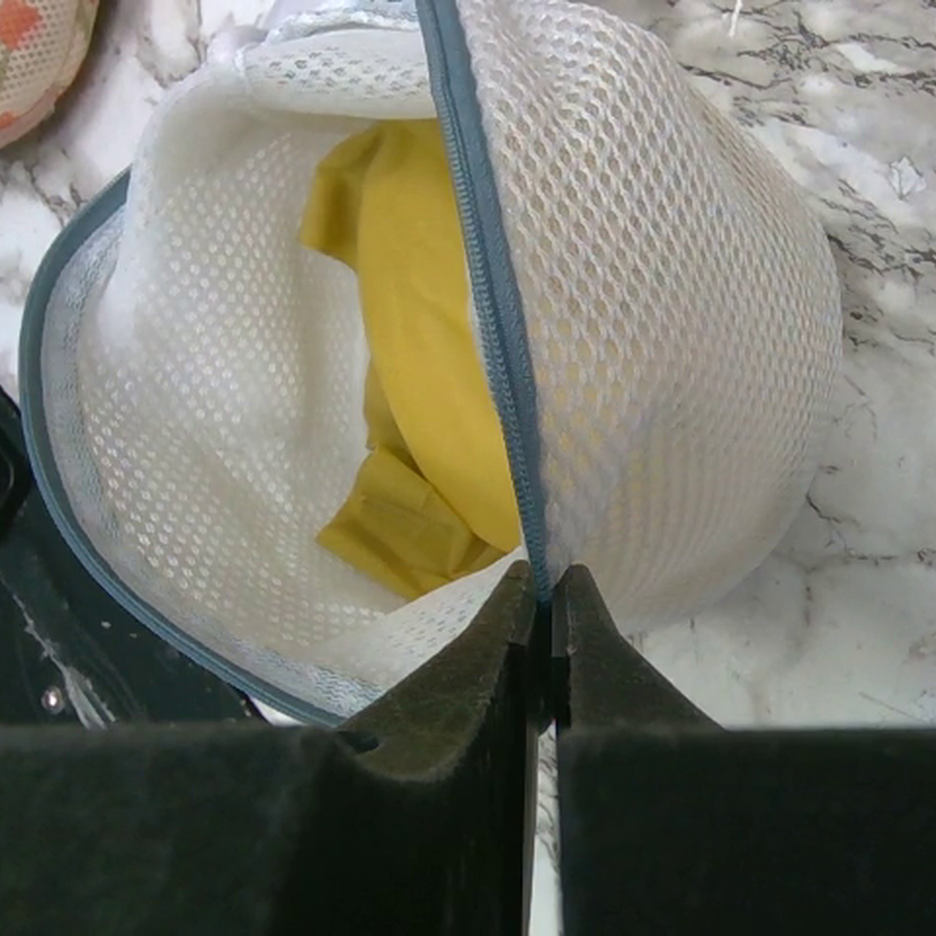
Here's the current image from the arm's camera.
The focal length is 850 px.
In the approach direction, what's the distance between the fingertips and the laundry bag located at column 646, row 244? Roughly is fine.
0.03 m.
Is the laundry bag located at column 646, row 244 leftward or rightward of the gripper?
Right.
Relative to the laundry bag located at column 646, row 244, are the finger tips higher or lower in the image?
Lower.
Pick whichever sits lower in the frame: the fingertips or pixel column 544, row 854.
Pixel column 544, row 854.
